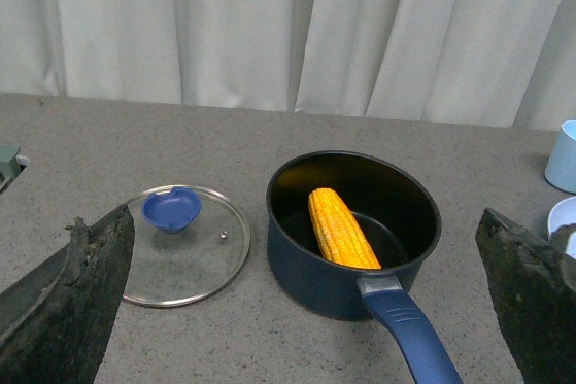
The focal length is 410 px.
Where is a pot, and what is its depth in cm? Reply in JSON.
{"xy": [396, 213], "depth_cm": 46.2}
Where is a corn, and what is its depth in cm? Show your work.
Location: (341, 239)
Opposite edges: (320, 244), (356, 223)
Size in the image = √((356 − 320)² + (244 − 223)²) = 42 px
Real size ≈ 4.4 cm
Depth = focal length × real size ÷ size in the image = 410 × 4.4 ÷ 42 = 43.0 cm
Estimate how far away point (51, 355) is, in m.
0.067
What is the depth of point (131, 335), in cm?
36.6
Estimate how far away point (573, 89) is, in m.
0.688
